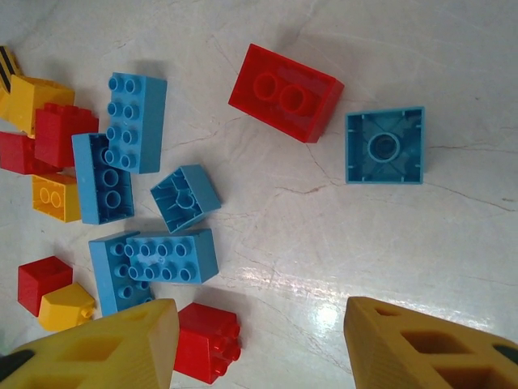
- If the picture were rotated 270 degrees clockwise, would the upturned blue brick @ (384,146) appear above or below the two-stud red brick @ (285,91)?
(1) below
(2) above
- (2)
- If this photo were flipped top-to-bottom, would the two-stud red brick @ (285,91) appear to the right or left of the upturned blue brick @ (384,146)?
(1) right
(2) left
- (2)
